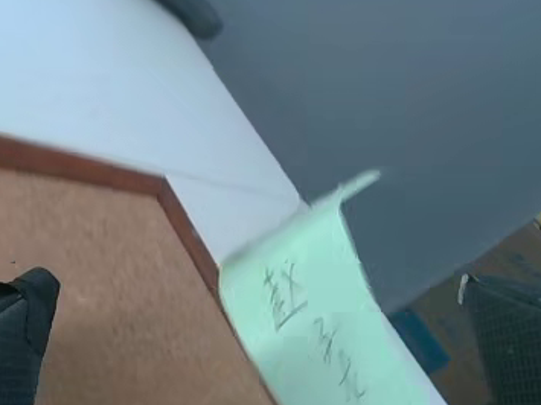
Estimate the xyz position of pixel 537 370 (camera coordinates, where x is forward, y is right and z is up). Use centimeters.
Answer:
(8.3, 3.6, -2.3)

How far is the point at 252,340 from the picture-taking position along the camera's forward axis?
0.12 meters

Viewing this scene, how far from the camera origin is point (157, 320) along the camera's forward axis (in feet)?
0.81

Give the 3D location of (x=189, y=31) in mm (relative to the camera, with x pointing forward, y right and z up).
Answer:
(728, -97, 205)

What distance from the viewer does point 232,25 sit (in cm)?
80.0

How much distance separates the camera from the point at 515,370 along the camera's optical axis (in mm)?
89

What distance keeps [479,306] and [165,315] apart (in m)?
0.17

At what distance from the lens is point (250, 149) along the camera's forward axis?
0.60 metres

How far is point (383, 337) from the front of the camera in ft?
0.43

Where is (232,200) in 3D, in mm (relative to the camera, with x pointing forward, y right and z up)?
(451, -29, 1)

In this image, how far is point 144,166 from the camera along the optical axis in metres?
0.36

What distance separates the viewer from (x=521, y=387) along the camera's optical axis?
3.43 inches

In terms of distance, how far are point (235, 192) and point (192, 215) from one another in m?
0.10

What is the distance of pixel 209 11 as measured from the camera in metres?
0.73
